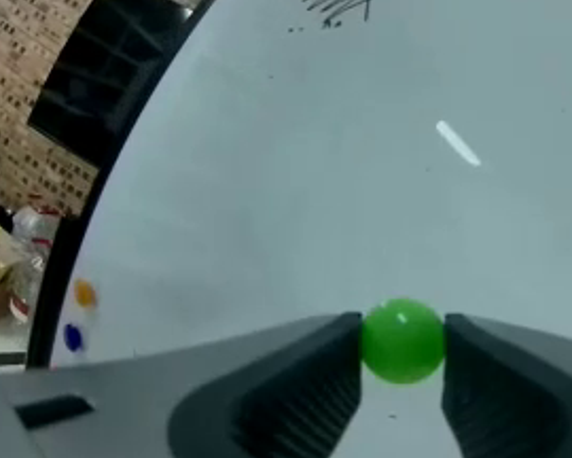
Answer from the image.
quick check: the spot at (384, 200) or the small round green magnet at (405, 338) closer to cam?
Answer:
the small round green magnet at (405, 338)
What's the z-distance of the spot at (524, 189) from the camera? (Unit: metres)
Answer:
0.167 metres
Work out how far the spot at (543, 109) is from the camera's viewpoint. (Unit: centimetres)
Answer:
16.0 centimetres
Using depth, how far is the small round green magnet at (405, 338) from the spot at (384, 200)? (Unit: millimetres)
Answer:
128 millimetres
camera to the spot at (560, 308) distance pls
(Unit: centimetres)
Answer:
15.4 centimetres
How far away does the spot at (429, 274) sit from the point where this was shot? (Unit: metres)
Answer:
0.195 metres
